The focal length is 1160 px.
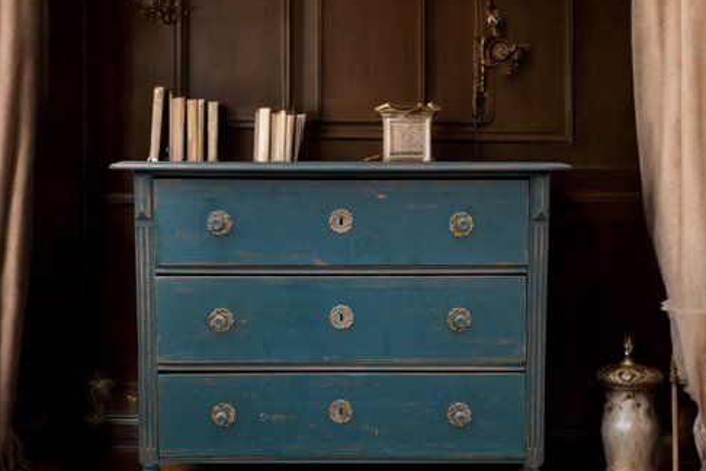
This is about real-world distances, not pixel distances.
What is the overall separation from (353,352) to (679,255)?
114 cm

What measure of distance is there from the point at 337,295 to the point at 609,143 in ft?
4.59

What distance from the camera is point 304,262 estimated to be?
3874mm

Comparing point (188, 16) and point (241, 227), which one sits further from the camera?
point (188, 16)

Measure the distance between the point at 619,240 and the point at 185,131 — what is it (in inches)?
69.1

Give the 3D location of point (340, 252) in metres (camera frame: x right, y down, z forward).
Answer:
(-0.04, 0.06, 3.88)

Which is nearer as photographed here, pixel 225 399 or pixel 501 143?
pixel 225 399

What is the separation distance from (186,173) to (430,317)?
37.4 inches

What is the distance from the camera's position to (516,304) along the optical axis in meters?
3.90

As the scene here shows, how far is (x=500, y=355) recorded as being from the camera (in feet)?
12.8

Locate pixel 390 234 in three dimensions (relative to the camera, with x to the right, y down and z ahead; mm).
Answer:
(124, -2, 3885)

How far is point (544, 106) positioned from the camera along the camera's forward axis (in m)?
4.58

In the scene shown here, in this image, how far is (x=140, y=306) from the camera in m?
3.86

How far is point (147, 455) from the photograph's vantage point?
3.89m

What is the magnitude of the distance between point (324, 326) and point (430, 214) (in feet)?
1.70

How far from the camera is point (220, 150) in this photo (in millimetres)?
4514

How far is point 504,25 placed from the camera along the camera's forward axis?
15.0ft

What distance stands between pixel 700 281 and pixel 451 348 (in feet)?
2.79

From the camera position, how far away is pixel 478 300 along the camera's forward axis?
3.90 meters

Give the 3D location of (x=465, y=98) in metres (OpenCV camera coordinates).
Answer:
(0.44, -0.54, 4.58)
